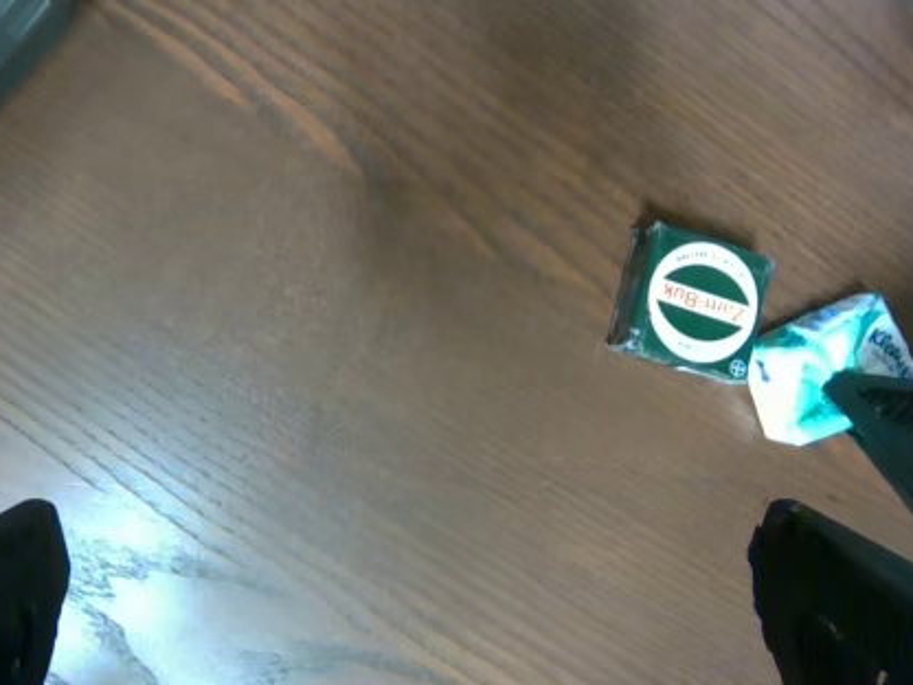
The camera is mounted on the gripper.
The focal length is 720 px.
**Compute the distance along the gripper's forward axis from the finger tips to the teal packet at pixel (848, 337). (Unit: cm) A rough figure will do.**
22 cm.

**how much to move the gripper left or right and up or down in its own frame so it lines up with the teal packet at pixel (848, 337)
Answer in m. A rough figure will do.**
Right: 0.21 m; down: 0.10 m.

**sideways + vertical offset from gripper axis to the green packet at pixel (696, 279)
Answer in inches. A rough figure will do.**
Right: 5 in; down: 3 in.

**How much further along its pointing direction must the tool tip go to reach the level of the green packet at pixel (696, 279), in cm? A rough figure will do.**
23 cm.

